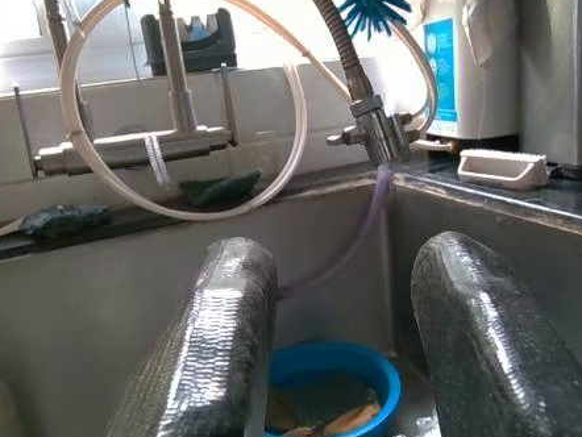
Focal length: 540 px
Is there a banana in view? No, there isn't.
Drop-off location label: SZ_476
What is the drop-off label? The drop-off label is SZ_476.
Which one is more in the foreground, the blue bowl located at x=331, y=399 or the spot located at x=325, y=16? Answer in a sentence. Of the blue bowl located at x=331, y=399 and the spot located at x=325, y=16, the lower depth value goes to the spot located at x=325, y=16.
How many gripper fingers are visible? There are two gripper fingers visible.
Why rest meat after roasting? To help it keep its juices.
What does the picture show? Two dark gripper fingers reach into a metal sink holding a blue round container, with taps, a pale looped hose and cleaning items behind.
